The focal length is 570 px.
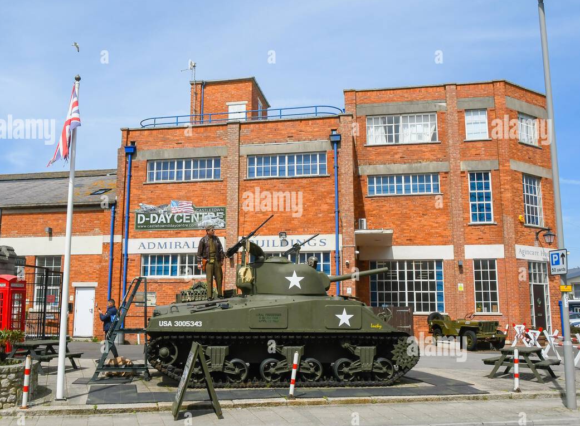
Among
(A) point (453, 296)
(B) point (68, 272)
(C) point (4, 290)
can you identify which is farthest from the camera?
(A) point (453, 296)

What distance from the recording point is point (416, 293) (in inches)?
950

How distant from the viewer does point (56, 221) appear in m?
25.1

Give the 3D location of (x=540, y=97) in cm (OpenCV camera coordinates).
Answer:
(1146, -530, 2643)

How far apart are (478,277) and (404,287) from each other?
3.06 meters

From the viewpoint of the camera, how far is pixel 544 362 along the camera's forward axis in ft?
41.2

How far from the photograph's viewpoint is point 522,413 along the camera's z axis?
928 cm

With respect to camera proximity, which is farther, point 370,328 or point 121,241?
point 121,241

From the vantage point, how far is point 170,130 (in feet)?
81.0

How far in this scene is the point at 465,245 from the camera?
24105 millimetres

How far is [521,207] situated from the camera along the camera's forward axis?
80.7 ft

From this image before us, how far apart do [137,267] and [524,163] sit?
17291mm

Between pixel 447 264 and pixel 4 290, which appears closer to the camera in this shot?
pixel 4 290

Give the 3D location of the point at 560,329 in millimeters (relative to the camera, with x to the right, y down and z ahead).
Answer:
(11687, 5069, 24701)

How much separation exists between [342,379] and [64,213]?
1795 cm

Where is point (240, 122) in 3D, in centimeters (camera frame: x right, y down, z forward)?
(-211, -389, 2428)

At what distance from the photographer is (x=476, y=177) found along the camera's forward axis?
24.7 metres

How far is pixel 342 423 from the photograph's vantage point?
8329 millimetres

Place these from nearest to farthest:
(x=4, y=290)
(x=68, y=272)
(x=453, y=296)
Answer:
(x=68, y=272)
(x=4, y=290)
(x=453, y=296)

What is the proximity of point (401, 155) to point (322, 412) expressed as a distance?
17437 mm

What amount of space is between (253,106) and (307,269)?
59.9 ft

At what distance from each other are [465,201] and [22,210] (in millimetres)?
19666

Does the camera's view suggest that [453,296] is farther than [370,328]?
Yes
